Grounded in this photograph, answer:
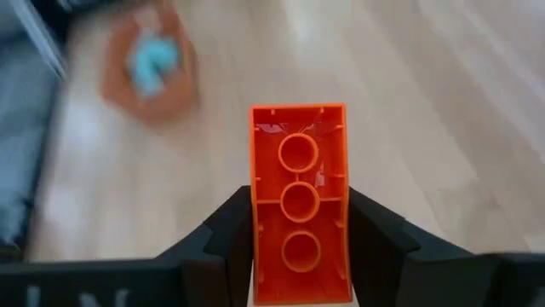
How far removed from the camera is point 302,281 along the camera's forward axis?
3.56 inches

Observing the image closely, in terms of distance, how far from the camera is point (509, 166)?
0.223 meters

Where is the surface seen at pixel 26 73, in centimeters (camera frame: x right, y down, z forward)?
(-42.0, -13.3, 46.8)

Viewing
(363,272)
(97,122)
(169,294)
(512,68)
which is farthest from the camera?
(97,122)

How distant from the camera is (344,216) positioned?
9.0 cm

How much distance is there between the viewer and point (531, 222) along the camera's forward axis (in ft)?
0.669

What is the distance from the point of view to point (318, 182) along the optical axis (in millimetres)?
96

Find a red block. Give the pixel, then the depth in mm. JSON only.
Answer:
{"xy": [299, 200], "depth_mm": 93}

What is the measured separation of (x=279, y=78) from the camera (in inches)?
12.78

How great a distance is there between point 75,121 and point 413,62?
0.439 metres

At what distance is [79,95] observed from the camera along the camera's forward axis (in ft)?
1.339

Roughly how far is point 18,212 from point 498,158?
1.663 feet

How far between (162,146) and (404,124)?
0.265m

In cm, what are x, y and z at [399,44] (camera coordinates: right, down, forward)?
(14.2, -11.8, 30.2)

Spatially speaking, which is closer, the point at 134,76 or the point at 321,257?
the point at 321,257

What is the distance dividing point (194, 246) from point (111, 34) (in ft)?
1.324

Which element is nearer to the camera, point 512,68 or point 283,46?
point 512,68

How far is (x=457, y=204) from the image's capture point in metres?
0.221
